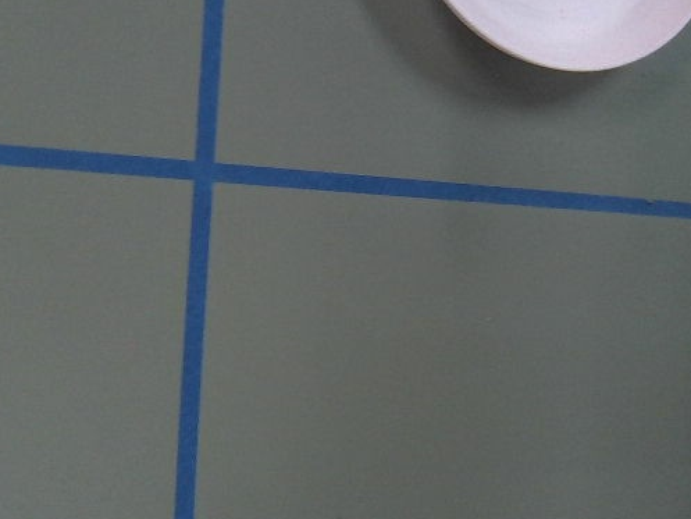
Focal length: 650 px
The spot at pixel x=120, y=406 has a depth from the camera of 327 millimetres.
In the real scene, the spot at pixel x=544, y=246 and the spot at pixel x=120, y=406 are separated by 254 millimetres, point to point.
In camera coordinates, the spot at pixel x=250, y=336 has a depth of 343 millimetres.
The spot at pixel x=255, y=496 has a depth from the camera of 342 millimetres.
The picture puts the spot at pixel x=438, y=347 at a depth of 367 millimetres.
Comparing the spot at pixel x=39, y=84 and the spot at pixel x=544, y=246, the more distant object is the spot at pixel x=544, y=246.
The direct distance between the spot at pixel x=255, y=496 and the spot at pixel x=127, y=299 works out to 124 millimetres.
